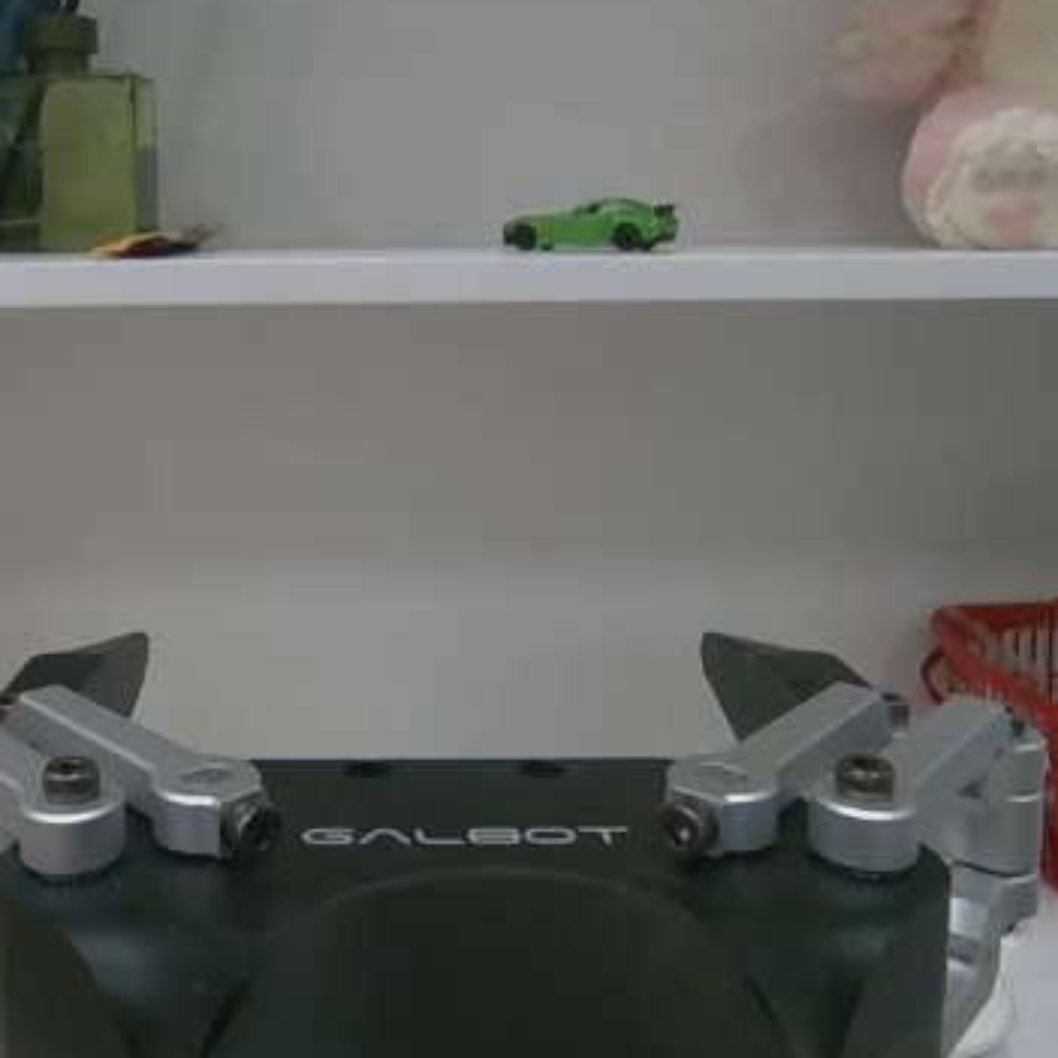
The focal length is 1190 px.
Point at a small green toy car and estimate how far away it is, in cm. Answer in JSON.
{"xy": [625, 224], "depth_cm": 53.8}
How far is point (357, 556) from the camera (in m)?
0.745
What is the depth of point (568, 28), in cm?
70.2
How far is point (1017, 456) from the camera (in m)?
0.743
